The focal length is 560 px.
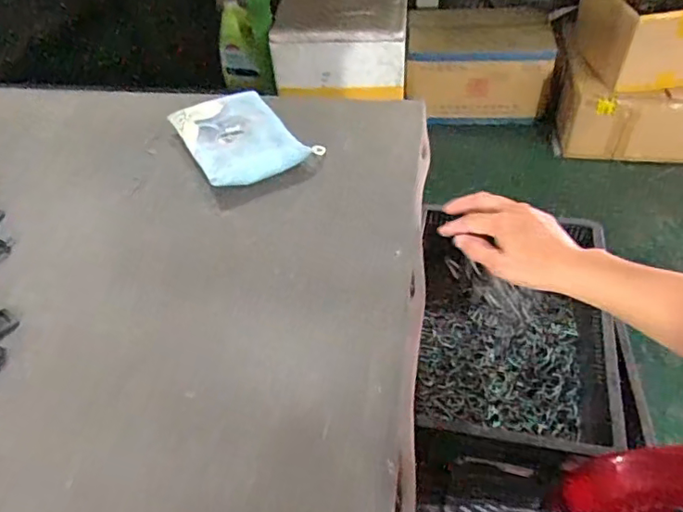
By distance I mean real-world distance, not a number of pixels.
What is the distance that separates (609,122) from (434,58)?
0.488 meters

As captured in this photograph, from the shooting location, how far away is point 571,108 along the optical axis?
55.93 inches

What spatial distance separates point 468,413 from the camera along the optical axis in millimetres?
714

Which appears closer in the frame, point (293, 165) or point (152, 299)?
point (152, 299)

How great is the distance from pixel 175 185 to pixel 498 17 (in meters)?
1.340

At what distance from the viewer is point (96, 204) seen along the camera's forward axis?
25.76 inches

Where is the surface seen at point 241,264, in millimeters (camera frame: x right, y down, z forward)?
(-102, 9, 571)

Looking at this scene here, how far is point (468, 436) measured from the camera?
0.584 meters

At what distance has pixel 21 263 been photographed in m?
0.574

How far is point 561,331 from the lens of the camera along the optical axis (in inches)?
30.02

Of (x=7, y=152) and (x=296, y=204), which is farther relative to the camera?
(x=7, y=152)

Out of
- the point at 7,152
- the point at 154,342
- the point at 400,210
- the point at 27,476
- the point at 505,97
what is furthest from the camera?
the point at 505,97

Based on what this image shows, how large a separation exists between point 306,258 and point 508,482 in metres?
0.288

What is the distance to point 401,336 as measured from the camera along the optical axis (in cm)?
49.5

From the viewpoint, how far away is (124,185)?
0.666 meters

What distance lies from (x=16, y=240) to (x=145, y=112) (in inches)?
9.48

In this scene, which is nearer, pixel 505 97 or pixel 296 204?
pixel 296 204

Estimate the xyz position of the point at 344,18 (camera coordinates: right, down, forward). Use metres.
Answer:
(0.008, -0.653, 1.529)

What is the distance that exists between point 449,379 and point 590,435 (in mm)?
178

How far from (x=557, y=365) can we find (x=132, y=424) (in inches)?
20.73

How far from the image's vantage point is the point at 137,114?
74.2cm

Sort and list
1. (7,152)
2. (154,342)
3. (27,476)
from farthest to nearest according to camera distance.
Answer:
(7,152) > (154,342) > (27,476)

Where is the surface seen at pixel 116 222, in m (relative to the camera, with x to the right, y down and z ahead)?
(-0.255, -0.038, 0.632)
